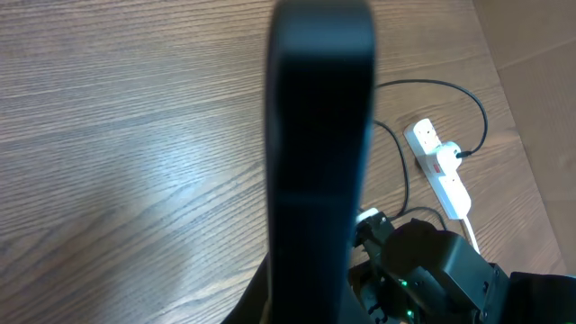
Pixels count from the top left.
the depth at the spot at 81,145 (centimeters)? Around 30.2 centimeters.
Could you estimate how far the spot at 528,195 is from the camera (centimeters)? Around 75.2 centimeters.
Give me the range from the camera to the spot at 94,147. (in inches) Around 12.1 inches.
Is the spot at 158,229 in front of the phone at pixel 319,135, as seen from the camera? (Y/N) N.
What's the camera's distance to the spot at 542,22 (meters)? Around 0.689 meters.
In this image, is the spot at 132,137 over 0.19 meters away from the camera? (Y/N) Y.
